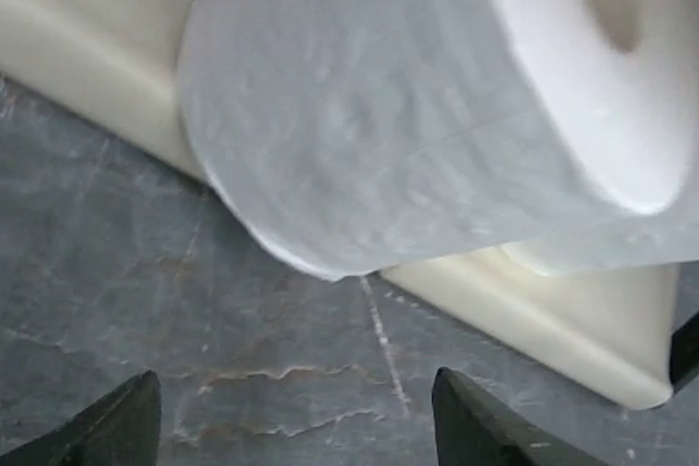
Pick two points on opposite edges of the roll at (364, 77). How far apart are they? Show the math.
Real size ≈ 14.4 cm
Edges: (184, 115), (688, 10)
Apparent size = √((688 - 184)² + (115 - 10)²) = 515 px
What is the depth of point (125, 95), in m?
0.189
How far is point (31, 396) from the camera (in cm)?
19.3
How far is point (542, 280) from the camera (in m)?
0.318
